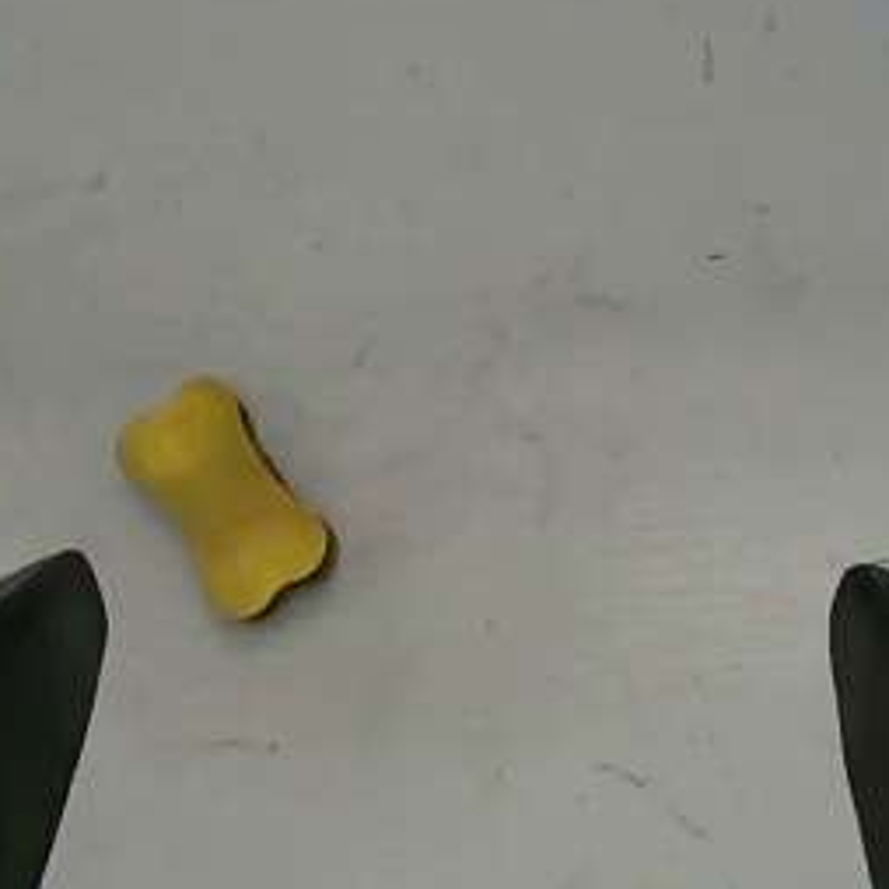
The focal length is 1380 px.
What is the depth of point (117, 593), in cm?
41.8
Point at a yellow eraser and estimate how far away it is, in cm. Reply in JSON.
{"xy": [225, 502], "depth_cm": 40.1}
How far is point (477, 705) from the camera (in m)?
0.40
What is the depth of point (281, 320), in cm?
43.6
